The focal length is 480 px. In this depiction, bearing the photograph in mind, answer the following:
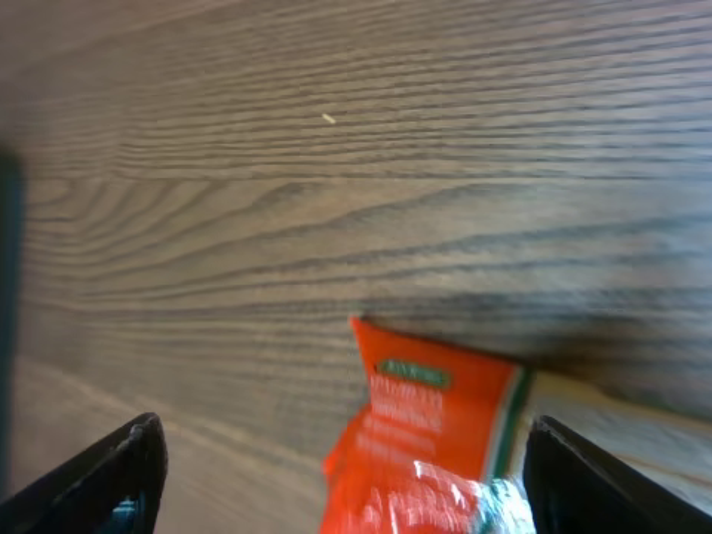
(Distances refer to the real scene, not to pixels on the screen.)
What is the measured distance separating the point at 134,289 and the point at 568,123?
0.23 m

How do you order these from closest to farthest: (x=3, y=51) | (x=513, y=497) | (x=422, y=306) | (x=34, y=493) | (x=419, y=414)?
(x=34, y=493) < (x=513, y=497) < (x=419, y=414) < (x=422, y=306) < (x=3, y=51)

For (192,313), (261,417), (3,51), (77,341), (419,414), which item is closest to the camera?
(419,414)

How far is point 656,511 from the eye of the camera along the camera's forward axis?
60 millimetres

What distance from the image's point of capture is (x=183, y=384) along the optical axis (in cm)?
25.1

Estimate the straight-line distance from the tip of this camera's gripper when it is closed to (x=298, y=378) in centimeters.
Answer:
12.4

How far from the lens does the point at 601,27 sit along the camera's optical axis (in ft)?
0.53

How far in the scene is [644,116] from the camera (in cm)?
15.5

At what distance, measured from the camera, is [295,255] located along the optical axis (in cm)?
21.8

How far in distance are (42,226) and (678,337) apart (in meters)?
0.36

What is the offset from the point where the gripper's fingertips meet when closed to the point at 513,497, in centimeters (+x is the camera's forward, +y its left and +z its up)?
(4.3, -4.8, -3.2)

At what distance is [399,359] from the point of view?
0.578 ft

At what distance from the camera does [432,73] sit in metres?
0.19

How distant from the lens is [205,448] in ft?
0.80

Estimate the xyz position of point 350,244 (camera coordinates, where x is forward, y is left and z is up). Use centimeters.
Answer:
(20.5, 0.2, 1.0)

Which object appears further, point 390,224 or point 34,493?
point 390,224

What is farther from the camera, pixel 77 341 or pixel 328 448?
pixel 77 341

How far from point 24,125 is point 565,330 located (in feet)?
1.23

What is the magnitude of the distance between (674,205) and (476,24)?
0.10 metres

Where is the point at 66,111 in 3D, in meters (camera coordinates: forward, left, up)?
(0.311, 0.192, 0.103)

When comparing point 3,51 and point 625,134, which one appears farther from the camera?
point 3,51

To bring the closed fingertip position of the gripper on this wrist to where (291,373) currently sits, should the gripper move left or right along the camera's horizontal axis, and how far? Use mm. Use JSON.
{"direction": "left", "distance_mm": 26}

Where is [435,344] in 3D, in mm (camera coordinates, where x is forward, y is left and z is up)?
(183, -30, -29)

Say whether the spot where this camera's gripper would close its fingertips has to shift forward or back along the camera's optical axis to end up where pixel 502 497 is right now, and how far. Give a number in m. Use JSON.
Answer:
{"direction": "forward", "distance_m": 0.045}

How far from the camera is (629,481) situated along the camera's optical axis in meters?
0.07

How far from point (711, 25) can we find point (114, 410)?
323 millimetres

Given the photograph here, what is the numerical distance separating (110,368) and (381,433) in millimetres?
193
